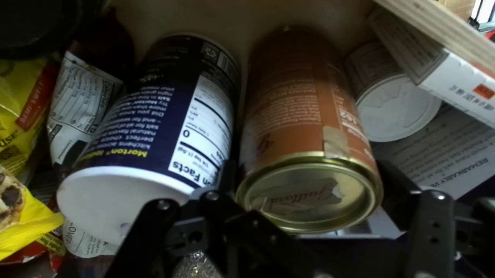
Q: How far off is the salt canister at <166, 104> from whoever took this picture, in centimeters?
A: 15.8 centimeters
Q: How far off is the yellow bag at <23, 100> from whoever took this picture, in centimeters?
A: 15.7 centimeters
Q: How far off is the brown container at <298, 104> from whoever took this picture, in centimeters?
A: 15.0 centimeters
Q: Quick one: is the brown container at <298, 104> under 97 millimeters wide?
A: Yes
